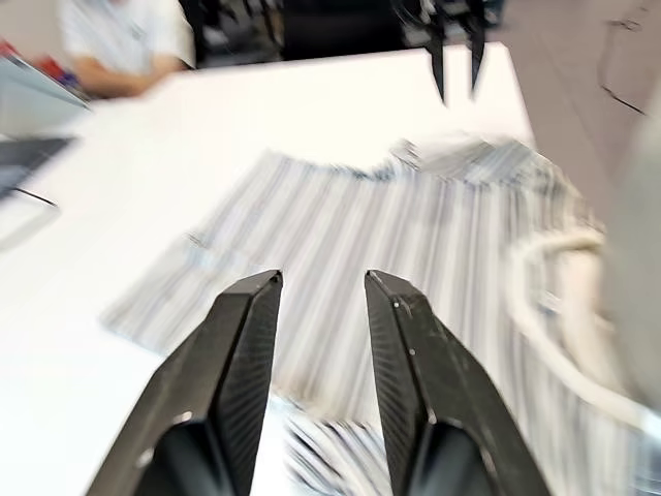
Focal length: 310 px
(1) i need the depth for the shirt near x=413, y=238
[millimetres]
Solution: 326
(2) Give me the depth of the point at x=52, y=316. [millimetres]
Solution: 316
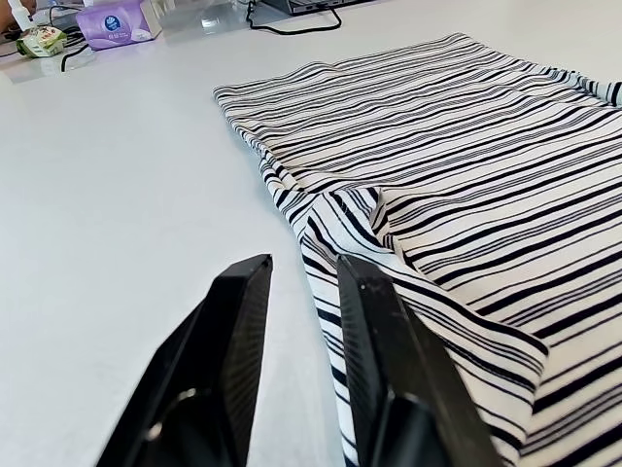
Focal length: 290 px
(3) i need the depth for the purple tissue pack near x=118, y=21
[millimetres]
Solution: 532
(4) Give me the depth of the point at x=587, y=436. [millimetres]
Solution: 97
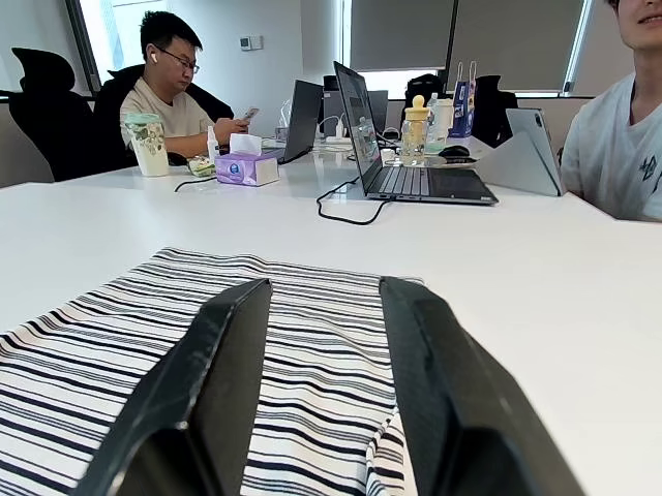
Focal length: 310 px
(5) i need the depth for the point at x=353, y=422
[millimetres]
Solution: 190
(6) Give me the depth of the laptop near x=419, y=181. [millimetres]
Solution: 741
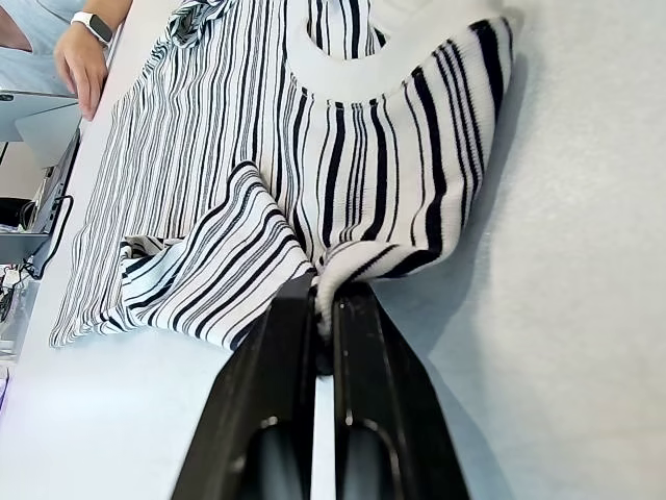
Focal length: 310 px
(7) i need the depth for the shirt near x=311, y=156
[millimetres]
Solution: 130
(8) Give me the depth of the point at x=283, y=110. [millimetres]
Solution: 153
